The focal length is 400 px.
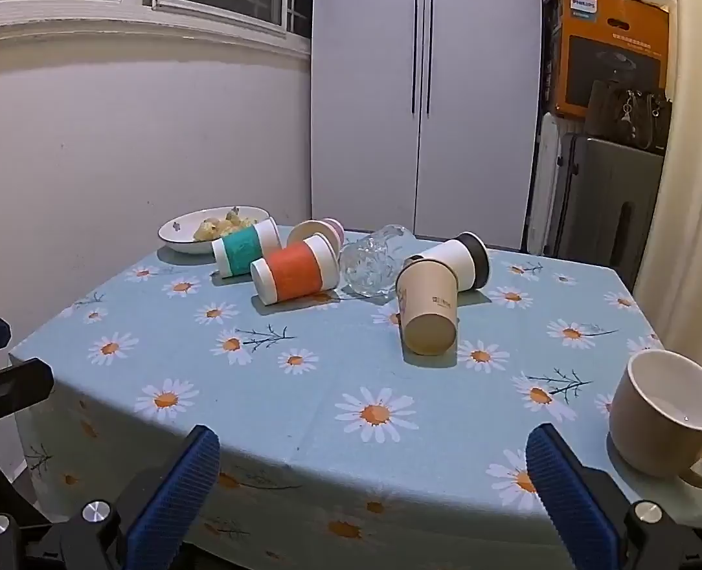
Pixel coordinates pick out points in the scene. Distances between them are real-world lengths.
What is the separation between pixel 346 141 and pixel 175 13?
3.396 ft

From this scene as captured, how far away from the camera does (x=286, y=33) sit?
4.717 feet

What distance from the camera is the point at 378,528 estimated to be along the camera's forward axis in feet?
0.844

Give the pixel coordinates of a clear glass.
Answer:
[370,261]

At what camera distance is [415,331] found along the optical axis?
0.368m

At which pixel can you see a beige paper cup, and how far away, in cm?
[429, 311], 35.8 cm

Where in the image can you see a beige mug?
[667, 415]

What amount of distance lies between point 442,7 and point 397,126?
60.3 cm

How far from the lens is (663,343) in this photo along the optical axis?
0.975m

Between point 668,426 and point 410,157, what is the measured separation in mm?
1653

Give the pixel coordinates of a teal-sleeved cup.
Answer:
[247, 248]

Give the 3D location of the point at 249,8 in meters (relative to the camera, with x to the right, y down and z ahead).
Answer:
(-0.394, -1.063, 1.214)

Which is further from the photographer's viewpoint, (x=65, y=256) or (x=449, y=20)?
(x=449, y=20)

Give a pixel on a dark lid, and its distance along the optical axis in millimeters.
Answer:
[479, 260], 468 millimeters

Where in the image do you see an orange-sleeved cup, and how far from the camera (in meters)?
(294, 277), 0.459 meters

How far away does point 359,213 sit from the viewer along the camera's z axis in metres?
1.888

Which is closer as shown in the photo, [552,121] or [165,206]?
[165,206]

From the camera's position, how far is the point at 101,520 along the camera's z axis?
0.060 metres

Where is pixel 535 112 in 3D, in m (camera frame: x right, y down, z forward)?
(0.769, -0.753, 1.451)

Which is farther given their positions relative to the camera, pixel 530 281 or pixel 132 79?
pixel 132 79

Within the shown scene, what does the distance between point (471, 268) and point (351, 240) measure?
0.859ft

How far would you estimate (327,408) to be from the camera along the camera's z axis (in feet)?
1.032

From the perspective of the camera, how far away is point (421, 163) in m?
1.701
